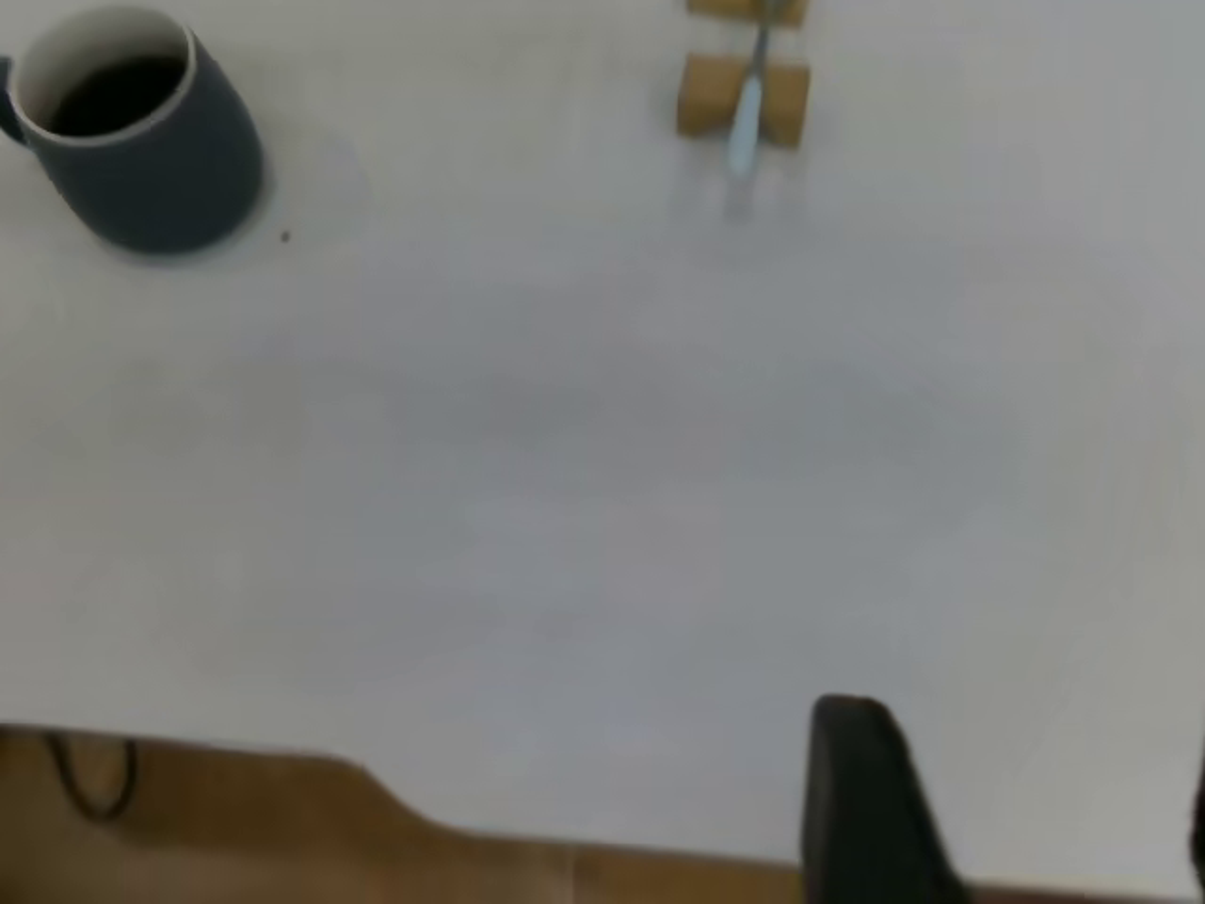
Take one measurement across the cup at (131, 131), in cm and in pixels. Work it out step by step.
Real size ≈ 9.0 cm
Edges: (61, 194), (213, 59)
Size in the image = √((213 - 61)² + (194 - 59)²) = 203 px
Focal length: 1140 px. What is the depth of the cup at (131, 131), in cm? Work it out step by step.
Distance = focal length · real size / size in the image = 1140 · 9.0 / 203 = 50.5 cm
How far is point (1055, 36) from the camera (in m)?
0.58
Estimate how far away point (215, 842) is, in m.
1.14
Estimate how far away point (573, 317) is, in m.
0.53
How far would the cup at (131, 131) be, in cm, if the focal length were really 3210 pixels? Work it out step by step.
Distance = focal length · real size / size in the image = 3210 · 9.0 / 203 = 142.3 cm
